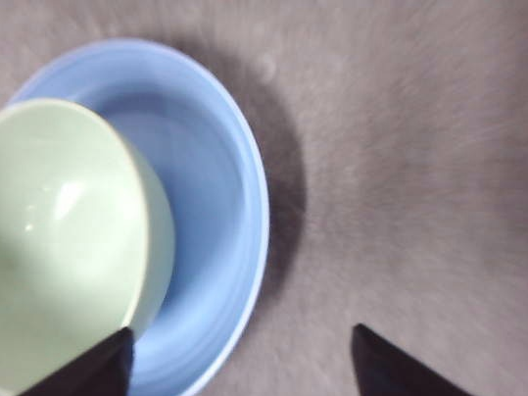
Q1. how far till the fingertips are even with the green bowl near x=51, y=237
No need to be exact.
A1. Something like 15 cm.

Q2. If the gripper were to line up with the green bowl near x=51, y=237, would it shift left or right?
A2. left

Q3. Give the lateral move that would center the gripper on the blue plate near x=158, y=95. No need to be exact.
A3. 5 cm left or so.

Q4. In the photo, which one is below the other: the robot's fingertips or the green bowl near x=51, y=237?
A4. In the photo, the robot's fingertips are below the green bowl near x=51, y=237.

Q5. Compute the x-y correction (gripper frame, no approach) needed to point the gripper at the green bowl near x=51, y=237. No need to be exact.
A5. It's 12 cm left and 3 cm down in the gripper's frame.

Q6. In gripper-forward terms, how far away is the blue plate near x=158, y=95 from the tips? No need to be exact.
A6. Around 15 cm to go.

